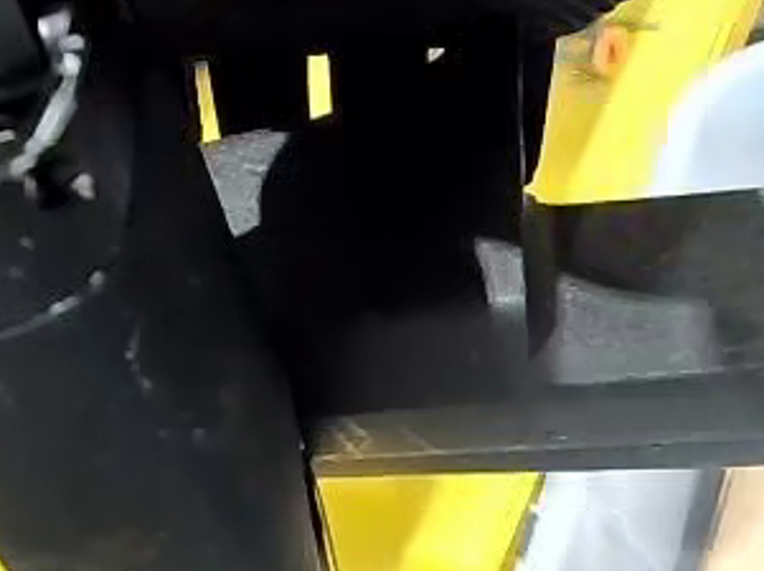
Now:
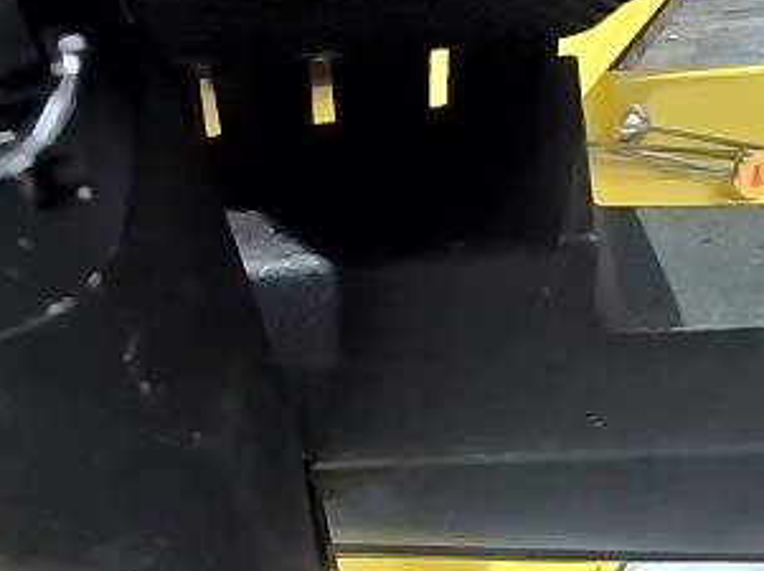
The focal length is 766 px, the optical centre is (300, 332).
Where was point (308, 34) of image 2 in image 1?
on the gripper
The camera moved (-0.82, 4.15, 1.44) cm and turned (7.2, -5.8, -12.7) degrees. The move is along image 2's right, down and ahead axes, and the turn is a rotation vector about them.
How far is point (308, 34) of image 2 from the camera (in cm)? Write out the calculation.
In image 1: it moves with the camera, so can't triangulate
Depth by eye: about 6.2 cm
